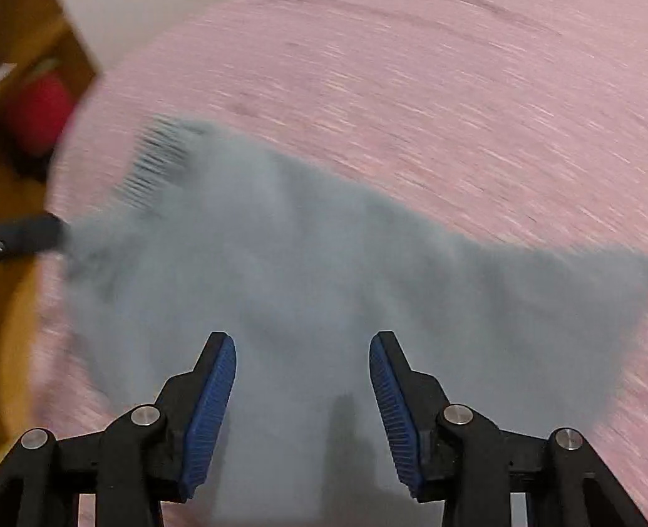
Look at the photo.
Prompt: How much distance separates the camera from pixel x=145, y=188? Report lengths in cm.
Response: 24.6

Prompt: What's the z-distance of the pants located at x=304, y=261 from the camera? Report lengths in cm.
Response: 19.5

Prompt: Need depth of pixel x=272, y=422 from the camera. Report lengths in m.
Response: 0.160

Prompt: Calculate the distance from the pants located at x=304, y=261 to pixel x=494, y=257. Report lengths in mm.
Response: 94

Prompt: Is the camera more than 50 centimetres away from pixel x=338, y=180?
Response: No.

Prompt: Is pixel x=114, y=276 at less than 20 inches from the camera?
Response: Yes.

